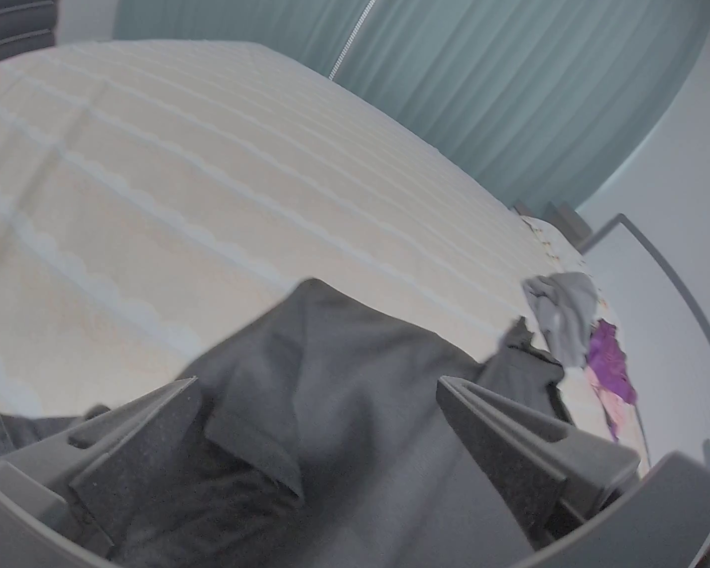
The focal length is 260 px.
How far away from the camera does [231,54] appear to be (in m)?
0.501

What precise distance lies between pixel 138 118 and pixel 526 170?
172.9cm

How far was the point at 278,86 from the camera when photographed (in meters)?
0.473

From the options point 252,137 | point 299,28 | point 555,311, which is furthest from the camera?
point 299,28

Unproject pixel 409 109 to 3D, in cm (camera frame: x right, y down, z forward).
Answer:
(30.7, -89.3, 116.2)

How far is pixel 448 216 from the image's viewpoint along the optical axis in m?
0.491

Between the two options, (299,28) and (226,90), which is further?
(299,28)

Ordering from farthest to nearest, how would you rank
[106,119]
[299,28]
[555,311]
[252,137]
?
[299,28], [555,311], [252,137], [106,119]

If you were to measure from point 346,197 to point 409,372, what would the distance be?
0.218 meters

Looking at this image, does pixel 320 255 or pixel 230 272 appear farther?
pixel 320 255

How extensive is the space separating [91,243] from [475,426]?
0.219 meters

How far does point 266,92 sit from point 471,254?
499 millimetres

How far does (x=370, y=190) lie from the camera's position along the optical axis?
362 mm

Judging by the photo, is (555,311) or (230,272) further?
(555,311)

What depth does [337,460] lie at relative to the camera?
12.3cm

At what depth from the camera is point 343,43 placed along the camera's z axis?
0.950 meters

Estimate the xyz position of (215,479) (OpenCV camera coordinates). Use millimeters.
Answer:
(-60, 92, 93)

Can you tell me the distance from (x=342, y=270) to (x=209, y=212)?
124mm

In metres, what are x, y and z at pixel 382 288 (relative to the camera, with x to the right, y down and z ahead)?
(0.026, 0.005, 0.247)

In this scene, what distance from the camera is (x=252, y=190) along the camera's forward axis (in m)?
0.224

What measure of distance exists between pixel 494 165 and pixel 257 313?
1583mm

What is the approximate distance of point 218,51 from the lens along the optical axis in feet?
1.533

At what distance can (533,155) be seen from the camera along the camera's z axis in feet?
3.995
